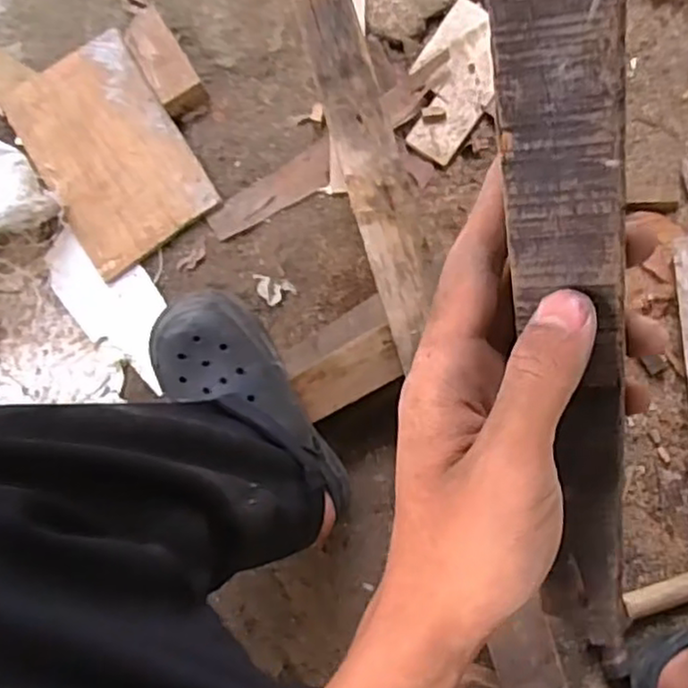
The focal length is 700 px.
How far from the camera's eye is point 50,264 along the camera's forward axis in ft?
2.977

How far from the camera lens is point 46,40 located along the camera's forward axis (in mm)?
983

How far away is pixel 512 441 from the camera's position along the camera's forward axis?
190mm

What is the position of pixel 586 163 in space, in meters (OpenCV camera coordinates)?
(0.069, -0.047, 0.195)

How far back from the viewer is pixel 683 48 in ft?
2.619

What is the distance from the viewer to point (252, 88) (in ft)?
2.978

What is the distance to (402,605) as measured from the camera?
21.5cm

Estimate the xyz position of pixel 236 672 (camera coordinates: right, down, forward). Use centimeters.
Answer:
(-5.1, 16.5, 32.9)

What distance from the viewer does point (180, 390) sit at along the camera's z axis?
0.683m

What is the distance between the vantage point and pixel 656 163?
2.553 ft

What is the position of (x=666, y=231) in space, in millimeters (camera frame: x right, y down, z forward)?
(358, -113, 751)

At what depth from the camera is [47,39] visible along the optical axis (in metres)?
0.983
